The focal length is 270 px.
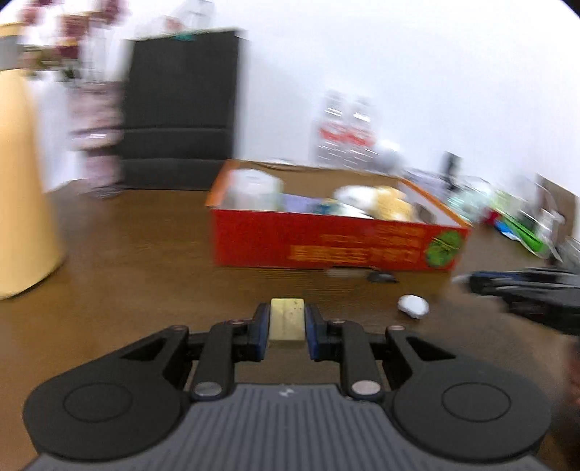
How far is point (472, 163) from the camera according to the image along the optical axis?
2.121ft

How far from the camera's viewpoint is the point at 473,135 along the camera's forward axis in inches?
23.74

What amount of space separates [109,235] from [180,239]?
0.372ft

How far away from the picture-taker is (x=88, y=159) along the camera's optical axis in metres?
0.449

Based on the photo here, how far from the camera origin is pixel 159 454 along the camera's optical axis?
3.5 centimetres

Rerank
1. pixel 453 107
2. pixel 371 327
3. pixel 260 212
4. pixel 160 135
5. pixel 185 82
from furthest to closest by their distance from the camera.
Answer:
pixel 453 107 → pixel 160 135 → pixel 185 82 → pixel 260 212 → pixel 371 327

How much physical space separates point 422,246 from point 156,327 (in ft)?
0.981

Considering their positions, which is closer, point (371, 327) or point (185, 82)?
point (371, 327)

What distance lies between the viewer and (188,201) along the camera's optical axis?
456mm

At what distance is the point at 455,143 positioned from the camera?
616mm

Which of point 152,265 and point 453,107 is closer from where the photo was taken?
point 152,265

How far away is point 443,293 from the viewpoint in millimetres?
290

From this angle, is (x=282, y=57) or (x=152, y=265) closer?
(x=152, y=265)

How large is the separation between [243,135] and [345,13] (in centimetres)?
38.7

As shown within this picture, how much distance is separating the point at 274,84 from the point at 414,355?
0.601 meters

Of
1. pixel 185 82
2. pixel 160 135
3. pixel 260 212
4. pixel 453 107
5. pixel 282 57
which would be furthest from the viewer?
pixel 453 107

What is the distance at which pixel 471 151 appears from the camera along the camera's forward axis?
62.8 centimetres

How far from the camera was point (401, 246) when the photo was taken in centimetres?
29.7

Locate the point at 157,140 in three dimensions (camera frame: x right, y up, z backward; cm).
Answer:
(-25.2, 20.0, -45.4)

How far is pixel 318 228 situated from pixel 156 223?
247mm

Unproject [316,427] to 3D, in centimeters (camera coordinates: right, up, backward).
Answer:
(0.6, -3.8, -4.7)

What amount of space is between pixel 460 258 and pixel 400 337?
375mm

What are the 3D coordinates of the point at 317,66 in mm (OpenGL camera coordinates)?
(66, 396, -510)
